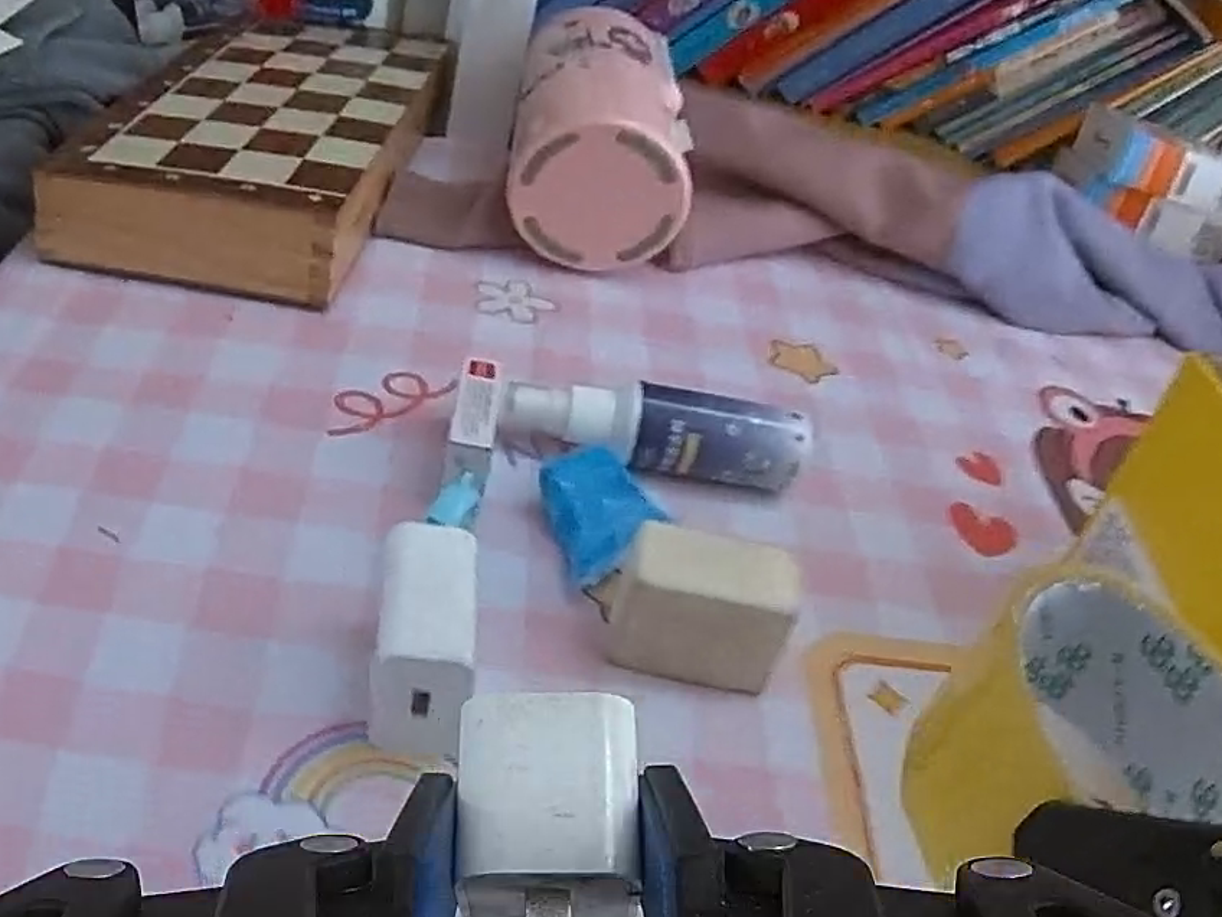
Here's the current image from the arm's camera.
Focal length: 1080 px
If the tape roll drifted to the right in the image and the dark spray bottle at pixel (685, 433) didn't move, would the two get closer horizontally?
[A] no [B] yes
[A] no
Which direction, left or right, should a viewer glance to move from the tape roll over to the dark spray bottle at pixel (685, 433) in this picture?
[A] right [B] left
[B] left
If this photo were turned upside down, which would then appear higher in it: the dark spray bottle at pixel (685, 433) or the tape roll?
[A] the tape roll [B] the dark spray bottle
[A] the tape roll
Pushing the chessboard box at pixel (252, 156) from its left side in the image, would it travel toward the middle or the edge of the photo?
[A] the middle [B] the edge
[A] the middle
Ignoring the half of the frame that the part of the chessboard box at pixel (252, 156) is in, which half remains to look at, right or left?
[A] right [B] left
[A] right
